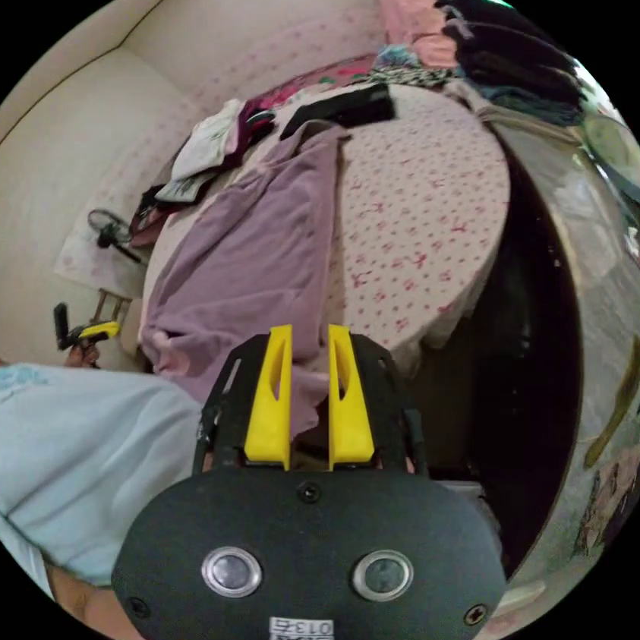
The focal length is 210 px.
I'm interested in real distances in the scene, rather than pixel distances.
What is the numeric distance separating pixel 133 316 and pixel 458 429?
2216 millimetres

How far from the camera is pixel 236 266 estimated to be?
0.40m

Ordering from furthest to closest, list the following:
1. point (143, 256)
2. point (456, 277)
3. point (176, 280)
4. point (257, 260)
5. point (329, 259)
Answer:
point (143, 256), point (176, 280), point (257, 260), point (329, 259), point (456, 277)

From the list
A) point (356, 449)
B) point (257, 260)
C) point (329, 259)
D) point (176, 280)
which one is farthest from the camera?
point (176, 280)

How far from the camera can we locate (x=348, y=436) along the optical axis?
2.48 inches

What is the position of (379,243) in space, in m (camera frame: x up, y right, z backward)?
(0.114, 0.090, -0.300)

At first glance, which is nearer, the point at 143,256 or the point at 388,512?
the point at 388,512

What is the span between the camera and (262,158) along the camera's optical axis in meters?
0.52

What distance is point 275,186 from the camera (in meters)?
0.44

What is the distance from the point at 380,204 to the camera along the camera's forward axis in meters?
0.32

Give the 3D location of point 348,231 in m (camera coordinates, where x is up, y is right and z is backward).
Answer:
(0.143, 0.048, -0.329)

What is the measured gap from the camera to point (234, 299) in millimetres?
374

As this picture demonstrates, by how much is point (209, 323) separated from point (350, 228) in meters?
0.32

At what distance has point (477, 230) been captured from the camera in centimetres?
24.1

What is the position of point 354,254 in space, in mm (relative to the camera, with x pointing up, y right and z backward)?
(99, 53, -312)

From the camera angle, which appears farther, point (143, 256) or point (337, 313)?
point (143, 256)

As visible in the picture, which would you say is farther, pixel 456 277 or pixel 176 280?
pixel 176 280

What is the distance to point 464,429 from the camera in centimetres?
67.1

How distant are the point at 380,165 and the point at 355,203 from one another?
0.11 metres

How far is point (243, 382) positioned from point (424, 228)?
1.030ft

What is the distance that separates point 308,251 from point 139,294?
1.99m

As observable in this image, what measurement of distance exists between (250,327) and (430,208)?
34.6cm

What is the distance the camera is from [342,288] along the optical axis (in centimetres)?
30.3
